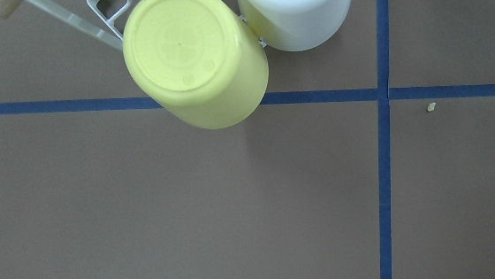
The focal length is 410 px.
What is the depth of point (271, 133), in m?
0.35
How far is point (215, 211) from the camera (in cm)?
35.9
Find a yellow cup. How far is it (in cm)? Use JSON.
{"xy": [193, 55], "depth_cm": 19.5}
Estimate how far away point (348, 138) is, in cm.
34.9
